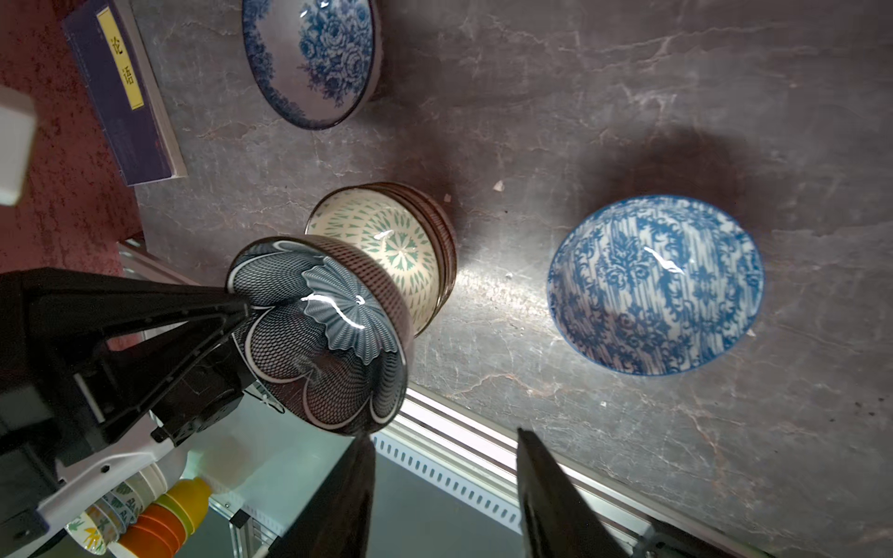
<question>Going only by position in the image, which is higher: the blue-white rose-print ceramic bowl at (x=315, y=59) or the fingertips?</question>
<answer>In the image, the blue-white rose-print ceramic bowl at (x=315, y=59) appears higher than the fingertips.</answer>
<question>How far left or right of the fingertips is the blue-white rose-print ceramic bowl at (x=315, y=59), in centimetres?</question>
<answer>Just about 11.3cm left.</answer>
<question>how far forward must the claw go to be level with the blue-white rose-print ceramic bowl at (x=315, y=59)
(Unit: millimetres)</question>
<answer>Still 261mm.</answer>
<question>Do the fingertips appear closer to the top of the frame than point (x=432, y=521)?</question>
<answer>Yes.</answer>
